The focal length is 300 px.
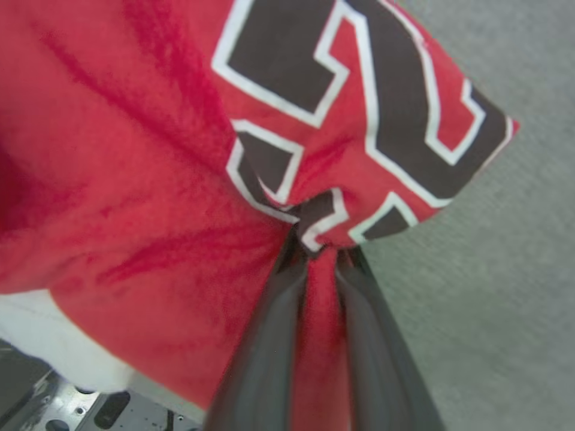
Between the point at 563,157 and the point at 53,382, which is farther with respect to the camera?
the point at 53,382

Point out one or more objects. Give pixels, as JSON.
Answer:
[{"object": "garment", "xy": [132, 180]}]

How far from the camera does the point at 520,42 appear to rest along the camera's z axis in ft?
0.314

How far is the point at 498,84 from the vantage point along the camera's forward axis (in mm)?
98

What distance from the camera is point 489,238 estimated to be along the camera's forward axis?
10.9cm

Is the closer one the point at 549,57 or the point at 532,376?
the point at 549,57

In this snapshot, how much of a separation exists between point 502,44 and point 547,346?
0.436 ft

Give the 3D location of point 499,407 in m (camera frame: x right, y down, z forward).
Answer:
(0.103, 0.094, 0.130)

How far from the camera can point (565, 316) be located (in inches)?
4.64

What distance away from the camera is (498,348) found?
0.399ft

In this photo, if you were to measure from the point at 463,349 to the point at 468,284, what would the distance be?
32 mm

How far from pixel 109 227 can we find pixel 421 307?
11.9cm

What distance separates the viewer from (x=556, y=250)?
11.1 cm

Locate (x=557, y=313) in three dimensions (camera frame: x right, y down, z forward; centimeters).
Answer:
(12.1, 4.5, 11.8)

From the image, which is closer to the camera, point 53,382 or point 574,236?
point 574,236

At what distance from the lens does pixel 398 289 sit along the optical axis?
4.51 inches

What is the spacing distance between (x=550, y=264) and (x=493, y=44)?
9.2 cm

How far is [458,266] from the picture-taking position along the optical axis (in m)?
0.112
